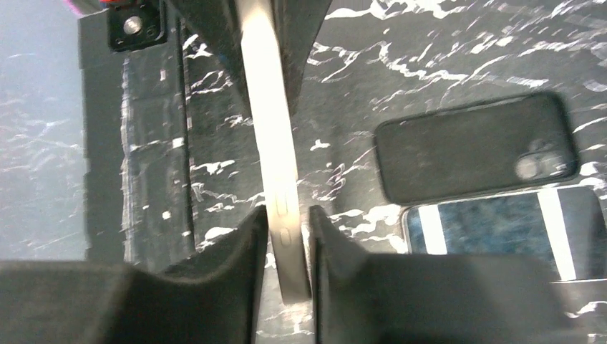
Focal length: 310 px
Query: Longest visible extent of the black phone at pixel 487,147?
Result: 15.2 cm
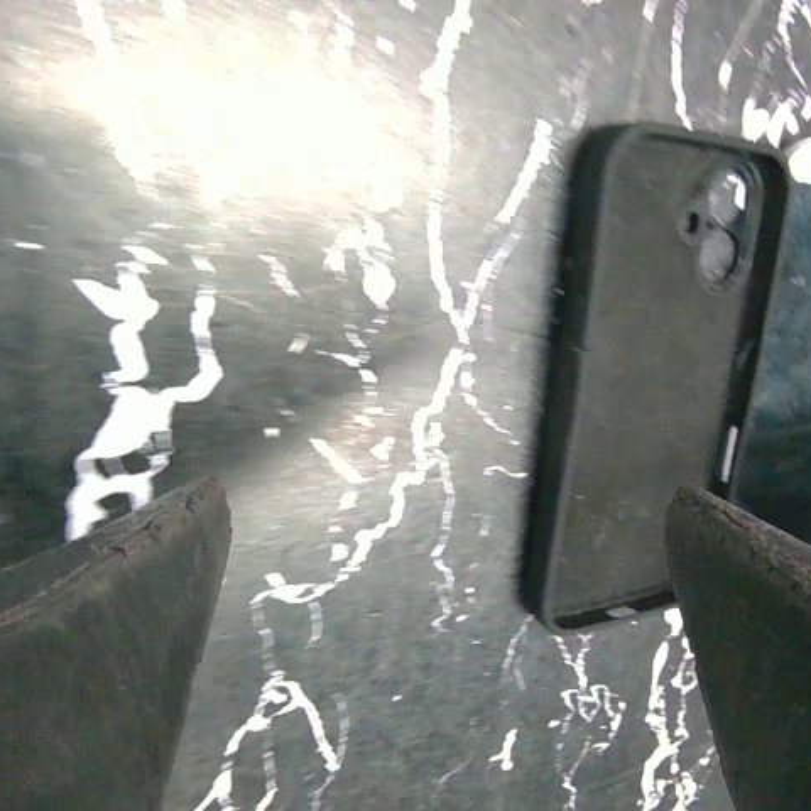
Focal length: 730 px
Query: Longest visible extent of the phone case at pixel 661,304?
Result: 15.3 cm
